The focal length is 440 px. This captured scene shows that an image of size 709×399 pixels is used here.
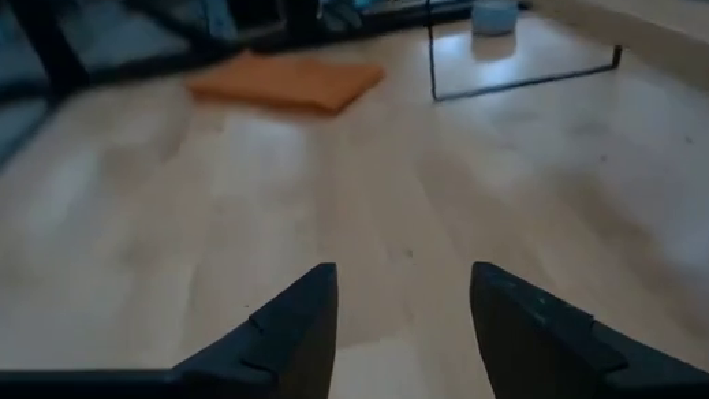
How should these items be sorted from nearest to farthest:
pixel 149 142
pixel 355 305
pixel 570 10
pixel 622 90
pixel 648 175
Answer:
pixel 570 10
pixel 355 305
pixel 648 175
pixel 622 90
pixel 149 142

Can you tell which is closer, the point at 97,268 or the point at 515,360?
the point at 515,360

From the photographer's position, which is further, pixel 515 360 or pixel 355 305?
pixel 355 305

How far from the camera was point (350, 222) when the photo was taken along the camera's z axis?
316 mm

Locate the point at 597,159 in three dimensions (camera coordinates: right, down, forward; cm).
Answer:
(18.5, -3.1, 33.4)

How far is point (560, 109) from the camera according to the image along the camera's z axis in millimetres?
403

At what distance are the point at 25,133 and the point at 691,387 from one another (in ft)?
2.261

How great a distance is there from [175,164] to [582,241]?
35.2cm

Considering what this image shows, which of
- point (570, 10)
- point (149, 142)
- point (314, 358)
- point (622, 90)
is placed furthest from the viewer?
point (149, 142)

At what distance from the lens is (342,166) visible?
14.87 inches

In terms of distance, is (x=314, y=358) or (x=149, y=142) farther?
(x=149, y=142)

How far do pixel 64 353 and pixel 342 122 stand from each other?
0.296 m

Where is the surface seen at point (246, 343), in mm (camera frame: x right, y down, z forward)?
(-16, 21, 66)

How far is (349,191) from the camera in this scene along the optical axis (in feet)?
1.136

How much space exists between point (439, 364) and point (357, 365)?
4.1 centimetres

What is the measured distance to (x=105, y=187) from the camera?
41.1 centimetres

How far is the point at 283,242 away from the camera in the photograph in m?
0.308

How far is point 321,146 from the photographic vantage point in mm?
410

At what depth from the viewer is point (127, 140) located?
49.0 centimetres

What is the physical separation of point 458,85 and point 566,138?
0.485 ft

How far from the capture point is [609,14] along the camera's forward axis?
6.62 inches

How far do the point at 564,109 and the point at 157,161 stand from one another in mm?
387

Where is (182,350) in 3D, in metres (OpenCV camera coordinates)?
(-0.095, 0.084, 0.245)
